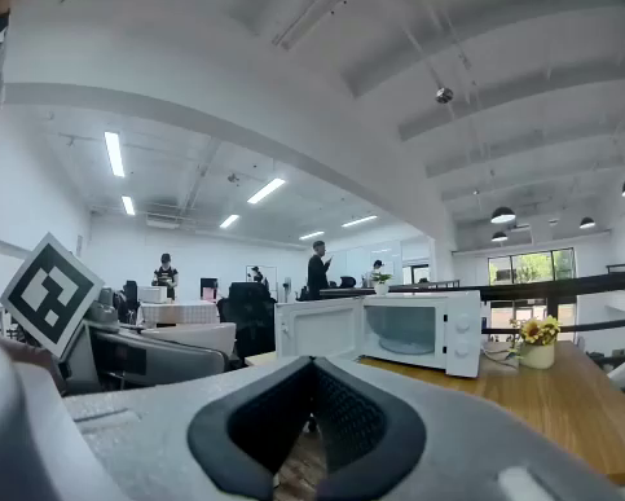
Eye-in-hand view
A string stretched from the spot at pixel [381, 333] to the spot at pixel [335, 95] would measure 2.68 m.
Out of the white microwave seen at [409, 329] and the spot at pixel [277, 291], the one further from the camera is the spot at pixel [277, 291].
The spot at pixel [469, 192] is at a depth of 4.08 m.
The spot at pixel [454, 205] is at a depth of 4.67 m.
